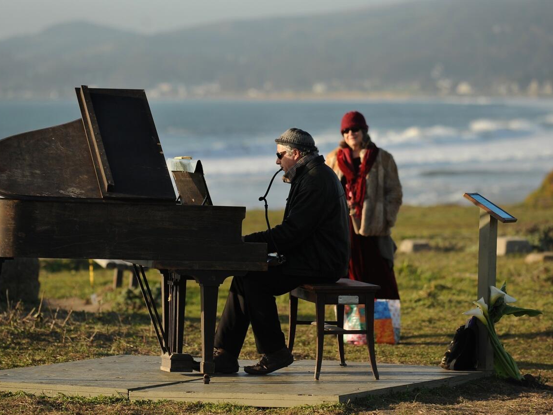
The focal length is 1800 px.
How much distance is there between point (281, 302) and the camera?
21.0m

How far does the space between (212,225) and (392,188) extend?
4.67m

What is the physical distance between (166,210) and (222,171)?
63.4 meters

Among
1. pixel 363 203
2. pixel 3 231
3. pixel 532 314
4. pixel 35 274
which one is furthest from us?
pixel 35 274

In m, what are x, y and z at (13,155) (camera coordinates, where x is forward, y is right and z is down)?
(11.37, -1.67, -0.33)

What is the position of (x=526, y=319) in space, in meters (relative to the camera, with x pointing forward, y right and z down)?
(18.50, 2.57, 1.16)

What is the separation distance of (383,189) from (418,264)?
34.4ft

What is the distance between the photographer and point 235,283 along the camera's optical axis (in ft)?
40.1

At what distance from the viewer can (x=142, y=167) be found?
1137 cm

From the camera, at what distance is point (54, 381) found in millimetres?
11827

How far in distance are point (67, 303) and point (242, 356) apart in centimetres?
580

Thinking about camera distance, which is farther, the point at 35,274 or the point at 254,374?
the point at 35,274

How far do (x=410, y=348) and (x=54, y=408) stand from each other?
5.66 metres

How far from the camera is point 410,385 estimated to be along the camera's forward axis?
11.8m

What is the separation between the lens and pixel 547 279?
22130 millimetres

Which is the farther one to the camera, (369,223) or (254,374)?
(369,223)

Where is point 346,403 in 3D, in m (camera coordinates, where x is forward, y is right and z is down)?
(10.84, 0.42, 1.18)

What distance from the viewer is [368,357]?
1465cm

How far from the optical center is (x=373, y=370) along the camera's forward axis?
12.0 meters

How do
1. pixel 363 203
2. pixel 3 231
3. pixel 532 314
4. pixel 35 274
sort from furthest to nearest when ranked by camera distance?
1. pixel 35 274
2. pixel 363 203
3. pixel 532 314
4. pixel 3 231

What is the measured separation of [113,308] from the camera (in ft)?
62.8

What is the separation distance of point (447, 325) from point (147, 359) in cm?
526
